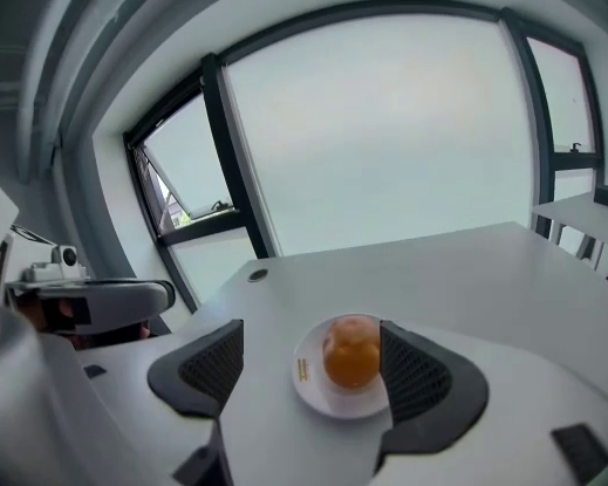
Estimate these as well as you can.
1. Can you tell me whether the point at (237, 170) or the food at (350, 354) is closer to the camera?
food at (350, 354)
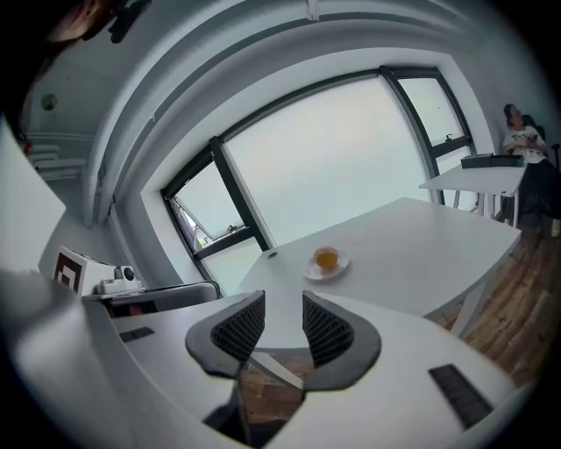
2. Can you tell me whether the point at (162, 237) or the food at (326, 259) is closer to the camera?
food at (326, 259)
